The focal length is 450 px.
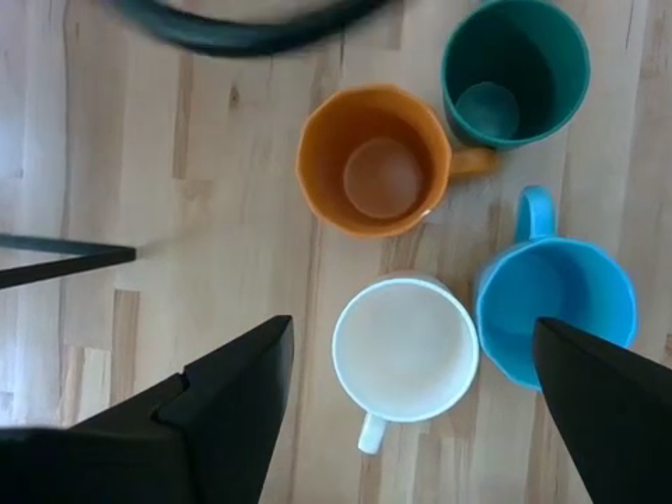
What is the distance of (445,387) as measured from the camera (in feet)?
0.883

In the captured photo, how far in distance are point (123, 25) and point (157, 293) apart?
218 millimetres

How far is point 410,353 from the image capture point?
305mm

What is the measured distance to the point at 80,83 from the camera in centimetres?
38.8

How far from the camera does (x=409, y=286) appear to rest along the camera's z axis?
28.2 cm

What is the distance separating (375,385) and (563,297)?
0.515ft

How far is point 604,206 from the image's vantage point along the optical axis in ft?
1.059

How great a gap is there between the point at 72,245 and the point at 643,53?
0.474 metres

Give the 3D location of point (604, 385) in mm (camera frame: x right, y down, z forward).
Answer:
(47, 23, 75)

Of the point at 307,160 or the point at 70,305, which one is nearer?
the point at 307,160

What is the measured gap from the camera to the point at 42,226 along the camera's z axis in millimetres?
401

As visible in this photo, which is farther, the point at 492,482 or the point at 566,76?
the point at 492,482

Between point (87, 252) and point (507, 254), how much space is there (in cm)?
33.5

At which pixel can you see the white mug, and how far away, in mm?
[405, 350], 304 mm

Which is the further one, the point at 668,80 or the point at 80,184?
the point at 80,184

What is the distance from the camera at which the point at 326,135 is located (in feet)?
0.937

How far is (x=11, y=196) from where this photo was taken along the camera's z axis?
1.325 feet

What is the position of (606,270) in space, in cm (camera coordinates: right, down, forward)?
(15.4, 1.1, 24.4)
